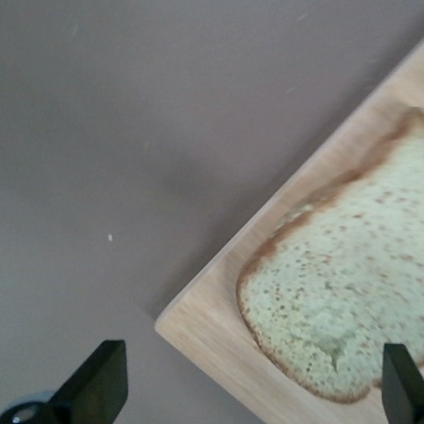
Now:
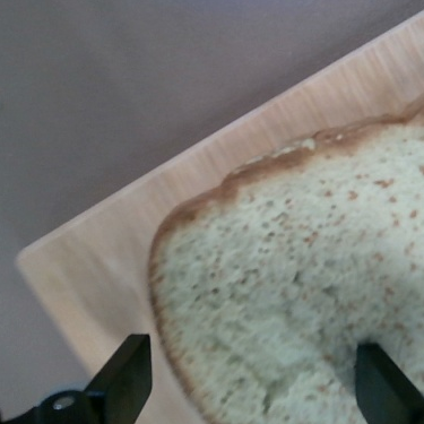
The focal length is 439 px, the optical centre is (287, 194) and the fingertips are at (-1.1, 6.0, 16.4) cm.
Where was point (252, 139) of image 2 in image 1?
[274, 211]
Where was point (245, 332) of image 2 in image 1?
[308, 326]
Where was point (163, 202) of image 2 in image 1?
[234, 268]
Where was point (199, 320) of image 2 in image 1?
[278, 327]
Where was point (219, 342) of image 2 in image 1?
[294, 336]
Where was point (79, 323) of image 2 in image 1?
[204, 357]
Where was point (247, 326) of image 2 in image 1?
[307, 322]
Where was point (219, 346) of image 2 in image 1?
[295, 339]
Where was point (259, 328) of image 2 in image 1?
[315, 321]
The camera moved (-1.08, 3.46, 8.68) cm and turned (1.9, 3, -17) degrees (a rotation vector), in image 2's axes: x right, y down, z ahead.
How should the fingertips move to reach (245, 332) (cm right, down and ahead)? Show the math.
Same point in image 1: (308, 326)
Lens distortion: small
Corrected for the turn = (308, 326) rotated by (-1.9, -3, 17) degrees = (243, 339)
Disparity in y = 339 − 332 = 7 px, too small to triangulate
Estimated depth ≈ 14.5 cm
Right of the camera = (x − centre x) × depth ÷ focal length = (245 − 287) × 14.5 ÷ 439 = -1.4 cm
Down from the camera = (y − centre y) × depth ÷ focal length = (332 − 194) × 14.5 ÷ 439 = 4.6 cm
Offset = (right, down, depth) − fingertips = (-1.4, 4.6, 14.5) − (-1.1, 6.0, 16.4) = (-0.3, -1.4, -1.9) cm
Is that point where the fingertips would close? maybe
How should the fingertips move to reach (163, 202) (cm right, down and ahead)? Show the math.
Same point in image 1: (234, 268)
Lens distortion: small
Corrected for the turn = (234, 268) rotated by (-1.9, -3, 17) degrees = (189, 261)
Disparity in y = 261 − 202 = 59 px
Pixels from centre = 261 − 194 = 67 px
Depth = (focal length × move down − pixels from centre × move ahead) ÷ disparity = (439 × 3.46 − 67 × 8.68) ÷ 59 = (1518.94 − 581.56) ÷ 59 = 937.38 ÷ 59 = 15.9 cm
Right of the camera = (x − centre x) × depth ÷ focal length = (163 − 287) × 15.9 ÷ 439 = -4.5 cm
Down from the camera = (y − centre y) × depth ÷ focal length = (202 − 194) × 15.9 ÷ 439 = 0.3 cm
Offset = (right, down, depth) − fingertips = (-4.5, 0.3, 15.9) − (-1.1, 6.0, 16.4) = (-3.4, -5.7, -0.5) cm
Is that point where the fingertips would close? no
